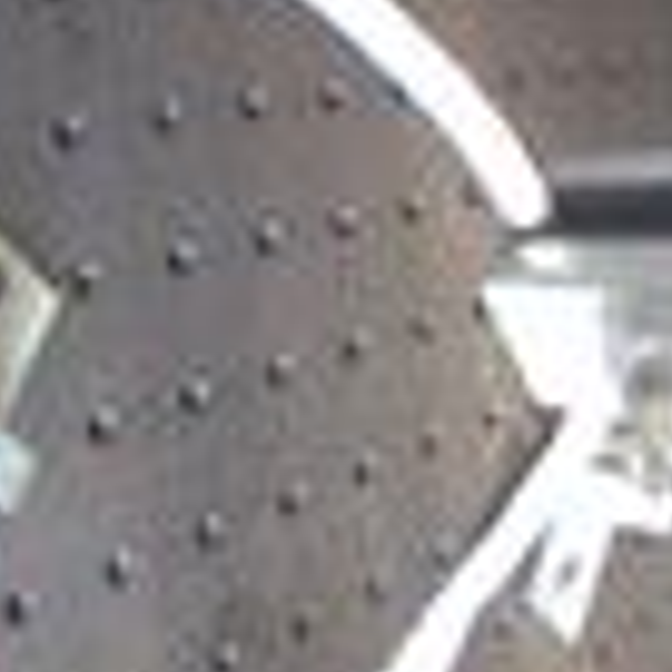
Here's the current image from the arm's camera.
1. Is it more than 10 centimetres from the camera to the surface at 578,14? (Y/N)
Y
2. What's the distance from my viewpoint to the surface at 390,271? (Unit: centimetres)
Maybe 28.3 centimetres.
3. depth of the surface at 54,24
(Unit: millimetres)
220 millimetres or so.
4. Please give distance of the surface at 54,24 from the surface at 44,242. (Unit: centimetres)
About 3.6 centimetres, straight-line.
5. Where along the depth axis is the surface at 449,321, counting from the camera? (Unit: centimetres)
Close to 29.8 centimetres.
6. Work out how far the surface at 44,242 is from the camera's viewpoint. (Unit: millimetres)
It's roughly 220 millimetres from the lens.
